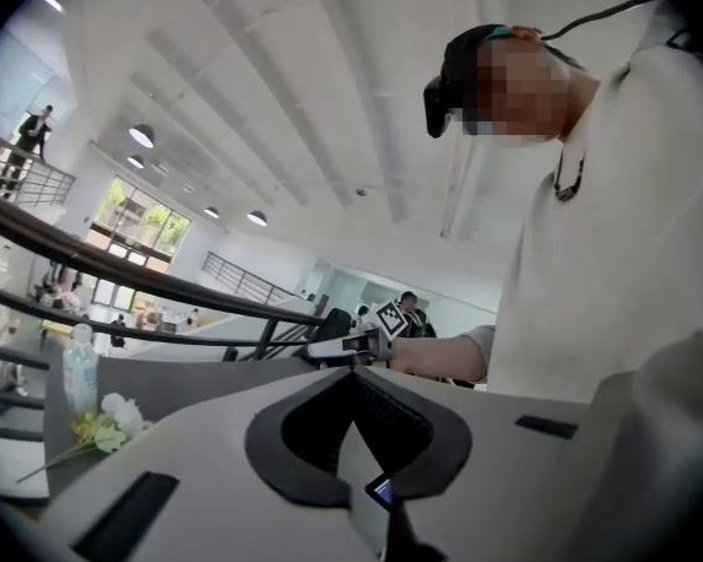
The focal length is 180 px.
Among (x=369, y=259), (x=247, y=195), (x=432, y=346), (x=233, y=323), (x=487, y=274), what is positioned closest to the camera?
(x=432, y=346)

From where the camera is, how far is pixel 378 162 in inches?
103.82

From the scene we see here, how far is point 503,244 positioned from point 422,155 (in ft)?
7.906

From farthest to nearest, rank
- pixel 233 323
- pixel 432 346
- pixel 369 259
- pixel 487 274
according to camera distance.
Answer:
pixel 369 259, pixel 487 274, pixel 233 323, pixel 432 346

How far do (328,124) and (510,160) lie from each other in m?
2.785

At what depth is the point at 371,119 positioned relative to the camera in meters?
1.988

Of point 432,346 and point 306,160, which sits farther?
point 306,160

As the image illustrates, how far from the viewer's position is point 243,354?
2.687 m

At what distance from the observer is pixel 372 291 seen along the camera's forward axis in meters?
5.895

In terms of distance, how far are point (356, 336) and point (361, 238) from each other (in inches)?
181.04

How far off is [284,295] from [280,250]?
57.11 inches

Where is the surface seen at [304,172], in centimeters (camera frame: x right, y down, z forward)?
(-112.1, -259.3, 396.9)

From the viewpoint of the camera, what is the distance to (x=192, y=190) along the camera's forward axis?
180.96 inches

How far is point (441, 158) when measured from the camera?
90.20 inches

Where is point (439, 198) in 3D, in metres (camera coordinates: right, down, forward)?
(1.640, -1.537, 3.064)

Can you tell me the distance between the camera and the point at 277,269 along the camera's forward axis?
5413 mm

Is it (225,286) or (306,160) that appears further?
(225,286)

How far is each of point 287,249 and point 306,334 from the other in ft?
9.308

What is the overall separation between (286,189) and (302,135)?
2.059 metres

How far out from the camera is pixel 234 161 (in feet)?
13.038

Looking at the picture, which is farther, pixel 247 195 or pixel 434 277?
pixel 247 195

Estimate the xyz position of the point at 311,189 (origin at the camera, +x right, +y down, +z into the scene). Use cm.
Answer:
(-108.9, -244.6, 458.7)

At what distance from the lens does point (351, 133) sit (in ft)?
8.326
